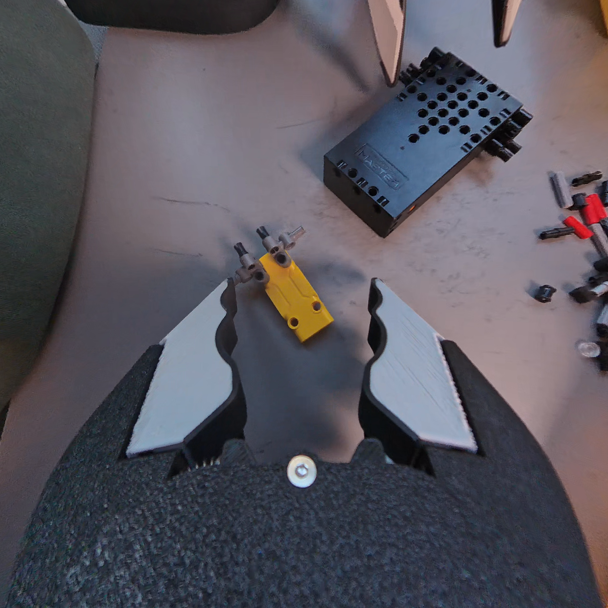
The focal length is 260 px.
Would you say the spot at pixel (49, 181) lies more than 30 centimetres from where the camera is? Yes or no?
No.
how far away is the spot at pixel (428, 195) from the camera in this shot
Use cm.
15.6 centimetres.
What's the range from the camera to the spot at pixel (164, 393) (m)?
0.072 metres.
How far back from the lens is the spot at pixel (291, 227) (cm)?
17.0 centimetres.
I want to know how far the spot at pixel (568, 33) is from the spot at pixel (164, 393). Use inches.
13.1 inches.
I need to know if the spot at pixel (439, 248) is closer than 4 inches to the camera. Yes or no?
No.
